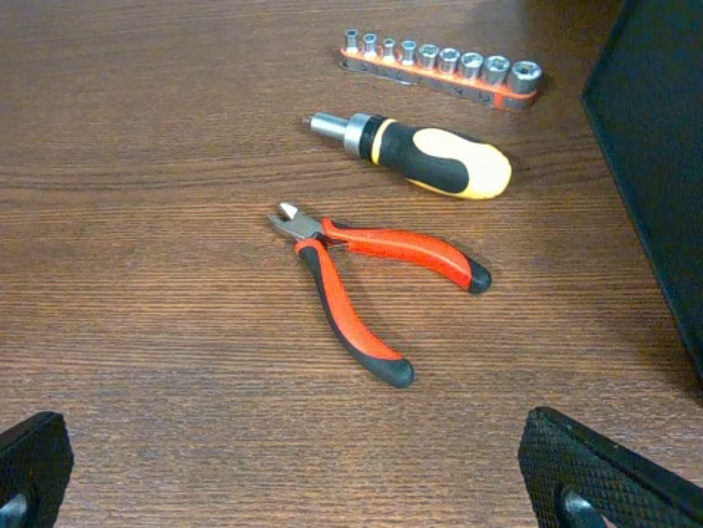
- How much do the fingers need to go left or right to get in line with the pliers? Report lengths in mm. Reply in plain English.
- My estimate is 53 mm to the right.
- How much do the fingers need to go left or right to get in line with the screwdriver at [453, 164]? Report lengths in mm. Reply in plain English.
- My estimate is 73 mm to the right.
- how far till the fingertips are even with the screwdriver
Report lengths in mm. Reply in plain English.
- Something like 153 mm.
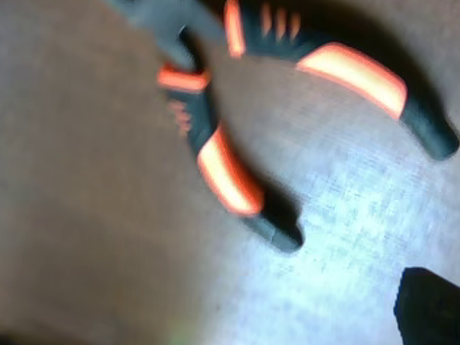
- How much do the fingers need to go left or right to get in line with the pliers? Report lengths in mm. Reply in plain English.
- My estimate is 22 mm to the right.
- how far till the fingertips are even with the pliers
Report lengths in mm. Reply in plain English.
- Something like 61 mm.
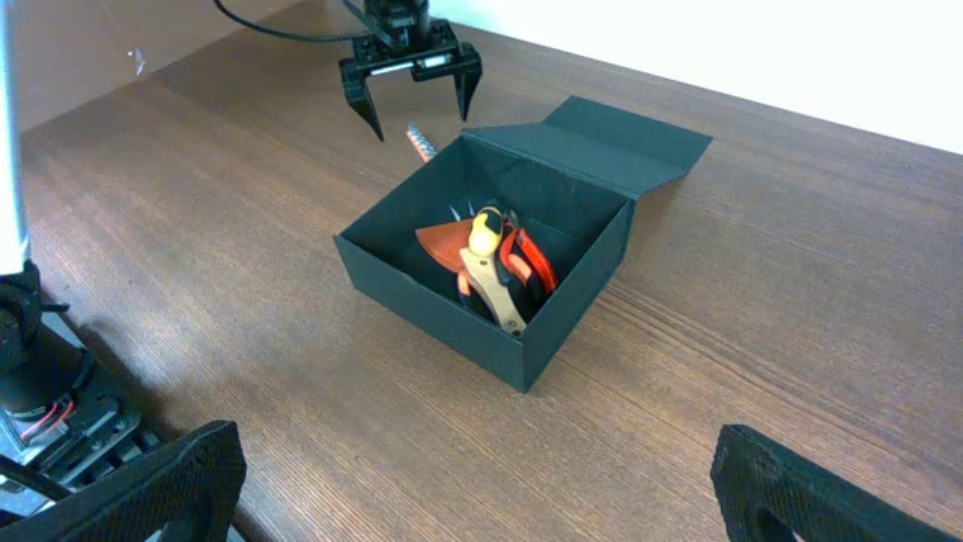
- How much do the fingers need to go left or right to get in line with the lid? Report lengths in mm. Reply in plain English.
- My estimate is 147 mm to the right.
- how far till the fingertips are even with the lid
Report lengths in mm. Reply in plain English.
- Something like 406 mm.
